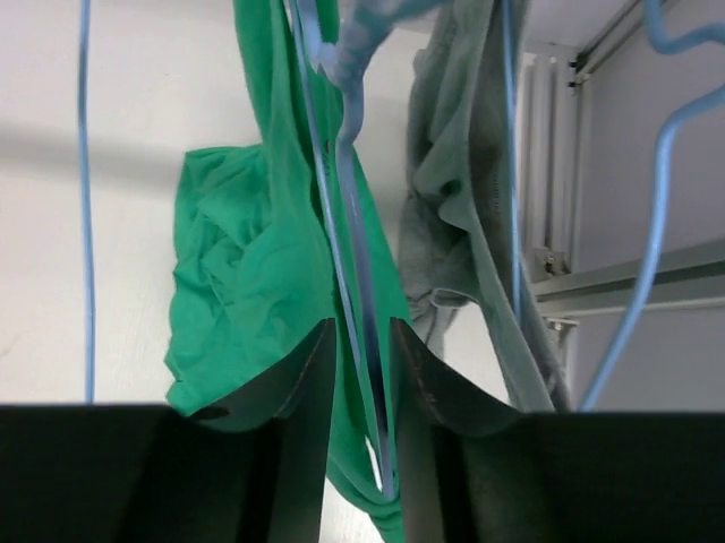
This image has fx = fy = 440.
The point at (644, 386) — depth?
16.3 inches
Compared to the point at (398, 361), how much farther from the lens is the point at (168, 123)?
15.6 inches
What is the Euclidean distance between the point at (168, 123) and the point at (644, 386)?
23.0 inches
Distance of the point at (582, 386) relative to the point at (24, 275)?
25.3 inches
